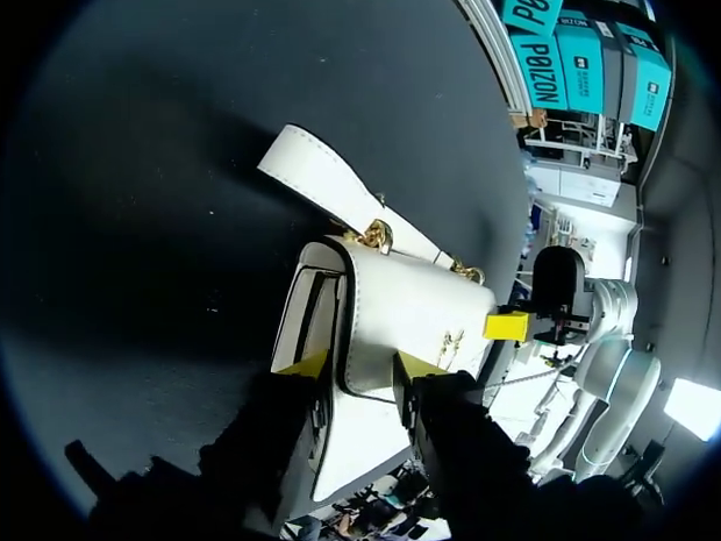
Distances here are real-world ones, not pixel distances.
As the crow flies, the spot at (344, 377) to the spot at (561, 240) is 501.2 cm.
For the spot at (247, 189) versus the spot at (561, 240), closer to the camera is the spot at (247, 189).
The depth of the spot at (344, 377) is 9.4 cm.
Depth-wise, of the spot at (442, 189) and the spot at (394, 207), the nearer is the spot at (394, 207).
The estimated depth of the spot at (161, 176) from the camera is 6.5 cm.
